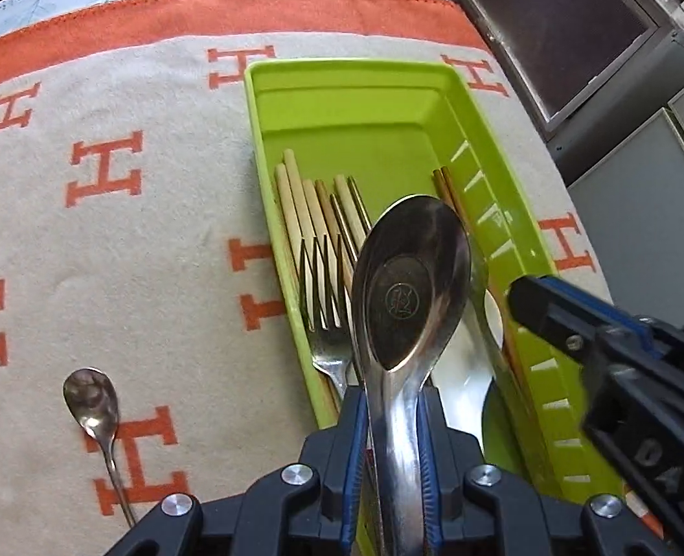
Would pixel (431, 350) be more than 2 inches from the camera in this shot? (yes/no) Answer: Yes
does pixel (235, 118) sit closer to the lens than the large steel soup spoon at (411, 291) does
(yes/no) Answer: No
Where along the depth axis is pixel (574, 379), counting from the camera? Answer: Approximately 6.0 inches.
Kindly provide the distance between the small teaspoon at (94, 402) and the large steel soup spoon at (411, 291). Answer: My estimate is 5.4 inches.
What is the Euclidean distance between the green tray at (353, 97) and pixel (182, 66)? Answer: Estimated: 4.7 inches.
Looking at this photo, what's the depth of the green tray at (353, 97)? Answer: I'd estimate 8.0 inches.
